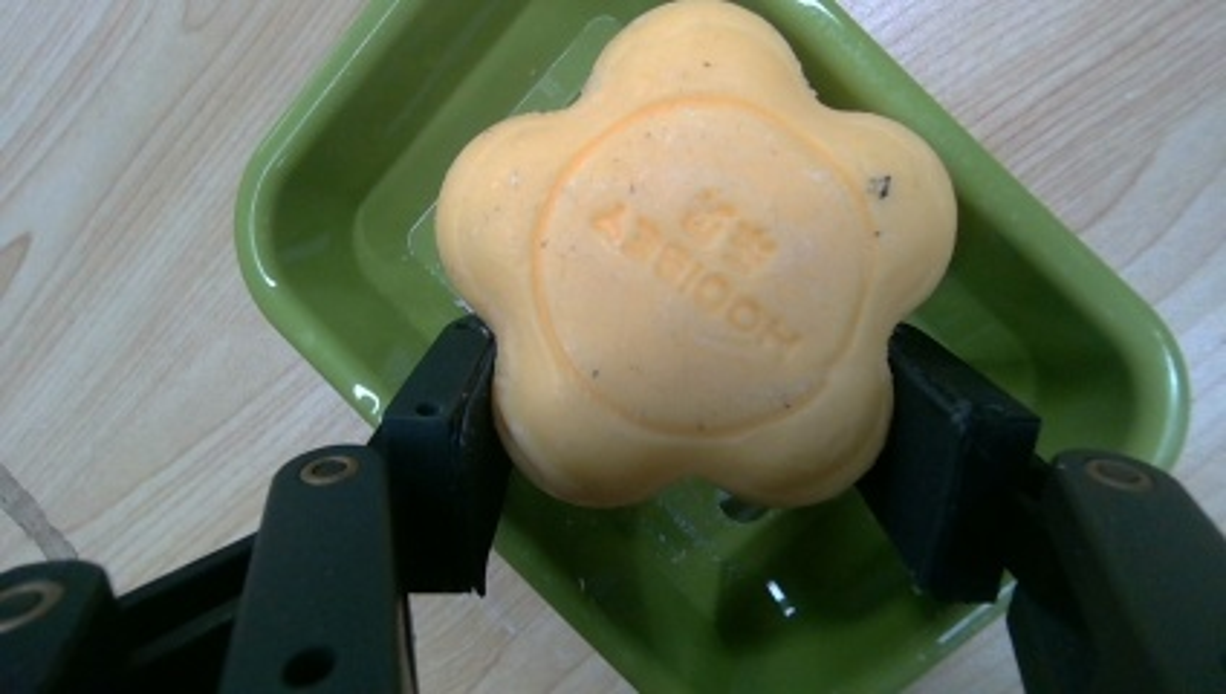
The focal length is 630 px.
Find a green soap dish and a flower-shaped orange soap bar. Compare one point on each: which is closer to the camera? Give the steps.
Green soap dish: pixel (721, 605), depth ~ 11.9 cm
Flower-shaped orange soap bar: pixel (695, 224), depth ~ 6.5 cm
Comparison: 6.5 < 11.9
Closer: flower-shaped orange soap bar
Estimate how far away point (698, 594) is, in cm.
11.9
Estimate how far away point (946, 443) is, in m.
0.071
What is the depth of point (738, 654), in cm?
11.0
